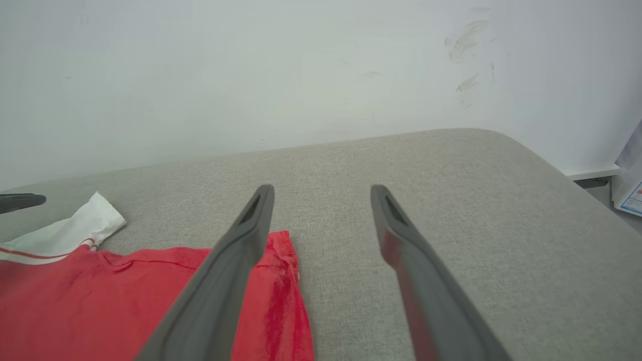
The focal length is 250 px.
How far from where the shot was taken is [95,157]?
60.6 centimetres

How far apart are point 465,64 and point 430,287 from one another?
0.58 m

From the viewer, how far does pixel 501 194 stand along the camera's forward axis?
0.27 m

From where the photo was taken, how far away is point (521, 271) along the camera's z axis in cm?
20.2

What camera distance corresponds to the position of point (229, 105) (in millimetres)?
543

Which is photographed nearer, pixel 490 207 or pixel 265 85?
pixel 490 207

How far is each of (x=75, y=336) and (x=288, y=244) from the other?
18.8 cm

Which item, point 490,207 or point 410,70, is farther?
point 410,70

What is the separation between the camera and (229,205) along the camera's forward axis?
306 millimetres

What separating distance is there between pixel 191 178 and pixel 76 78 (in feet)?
1.34

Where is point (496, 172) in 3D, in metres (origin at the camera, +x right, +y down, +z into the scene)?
(0.226, -0.009, 0.308)

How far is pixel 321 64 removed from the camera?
50.1 centimetres

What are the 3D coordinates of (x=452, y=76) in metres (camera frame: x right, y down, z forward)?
(0.284, -0.218, 0.515)

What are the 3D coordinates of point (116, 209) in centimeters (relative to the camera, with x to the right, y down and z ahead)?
(-28.4, 4.3, 33.2)

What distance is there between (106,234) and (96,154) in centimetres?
45.8

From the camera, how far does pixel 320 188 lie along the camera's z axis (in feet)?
1.03

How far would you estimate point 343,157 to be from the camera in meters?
0.38

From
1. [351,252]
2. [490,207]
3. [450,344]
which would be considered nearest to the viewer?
[450,344]

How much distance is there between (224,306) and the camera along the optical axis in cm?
6.1

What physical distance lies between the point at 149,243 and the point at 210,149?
0.37 m

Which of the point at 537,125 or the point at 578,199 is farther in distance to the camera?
the point at 537,125

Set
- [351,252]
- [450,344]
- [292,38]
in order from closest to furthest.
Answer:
1. [450,344]
2. [351,252]
3. [292,38]

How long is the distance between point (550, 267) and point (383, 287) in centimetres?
14.6
